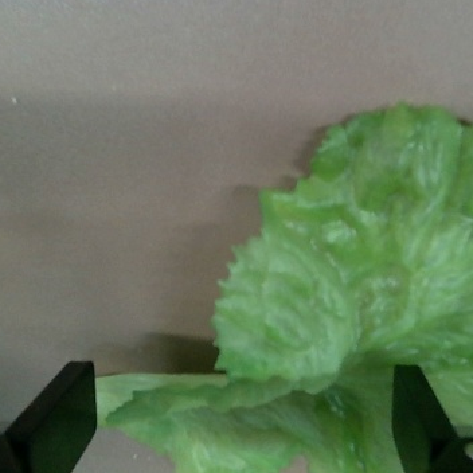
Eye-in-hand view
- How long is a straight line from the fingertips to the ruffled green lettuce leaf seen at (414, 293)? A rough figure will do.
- Around 6 centimeters
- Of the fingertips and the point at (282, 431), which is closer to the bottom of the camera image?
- The point at (282, 431)
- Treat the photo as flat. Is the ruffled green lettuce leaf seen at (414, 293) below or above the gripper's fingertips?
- Above
